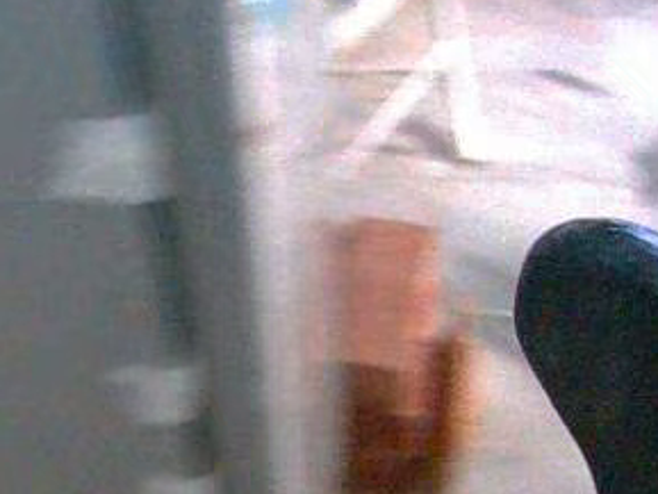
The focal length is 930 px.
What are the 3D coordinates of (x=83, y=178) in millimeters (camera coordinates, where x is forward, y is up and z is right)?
(324, 24, -87)

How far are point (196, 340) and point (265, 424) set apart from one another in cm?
6.5

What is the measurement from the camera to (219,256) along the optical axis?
13.97 inches

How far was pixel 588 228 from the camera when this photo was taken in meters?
0.10

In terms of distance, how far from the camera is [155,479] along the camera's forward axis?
45.9 centimetres

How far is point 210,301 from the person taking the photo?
0.37 meters

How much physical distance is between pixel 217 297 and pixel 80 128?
0.09 metres

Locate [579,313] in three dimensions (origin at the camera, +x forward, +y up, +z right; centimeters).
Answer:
(9.6, -0.6, 2.4)

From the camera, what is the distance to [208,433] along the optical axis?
1.428ft

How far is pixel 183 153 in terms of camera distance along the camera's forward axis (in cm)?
32.1

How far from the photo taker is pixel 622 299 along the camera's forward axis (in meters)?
0.09

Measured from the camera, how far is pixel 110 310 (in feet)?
1.23

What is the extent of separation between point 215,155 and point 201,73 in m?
0.03

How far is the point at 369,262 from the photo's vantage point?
3.234 ft

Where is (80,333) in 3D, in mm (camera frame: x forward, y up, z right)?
(385, -37, -104)
